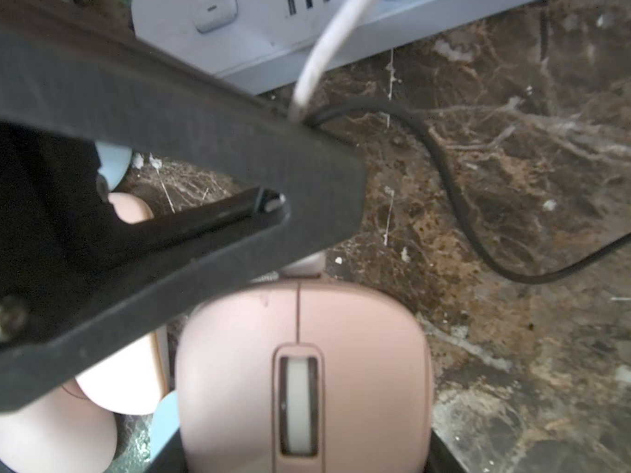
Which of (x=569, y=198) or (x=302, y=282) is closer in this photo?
(x=302, y=282)

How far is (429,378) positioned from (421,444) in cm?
1.4

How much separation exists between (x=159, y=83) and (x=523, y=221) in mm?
136

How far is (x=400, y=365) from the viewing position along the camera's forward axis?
0.069m

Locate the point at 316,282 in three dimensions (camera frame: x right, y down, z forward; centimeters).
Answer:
(0.0, 1.0, 7.1)

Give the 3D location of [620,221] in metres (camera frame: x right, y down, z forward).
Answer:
(0.115, -0.005, 0.122)

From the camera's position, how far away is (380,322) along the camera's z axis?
2.73 inches

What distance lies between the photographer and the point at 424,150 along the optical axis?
0.135 meters

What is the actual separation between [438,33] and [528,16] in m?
0.032

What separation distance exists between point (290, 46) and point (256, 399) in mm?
111

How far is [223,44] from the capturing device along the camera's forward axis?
0.122m

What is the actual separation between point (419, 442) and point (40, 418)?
188mm

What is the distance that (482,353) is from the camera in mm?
134

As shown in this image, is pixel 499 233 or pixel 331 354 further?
pixel 499 233

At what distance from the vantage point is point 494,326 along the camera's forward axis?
0.435 ft

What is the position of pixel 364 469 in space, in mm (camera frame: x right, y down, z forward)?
(11, 48, 67)

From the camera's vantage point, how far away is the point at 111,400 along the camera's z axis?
0.509ft

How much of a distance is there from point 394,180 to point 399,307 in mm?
78

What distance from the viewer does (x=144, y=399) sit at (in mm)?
151

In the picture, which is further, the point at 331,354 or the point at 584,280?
the point at 584,280

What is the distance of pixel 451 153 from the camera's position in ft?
0.437
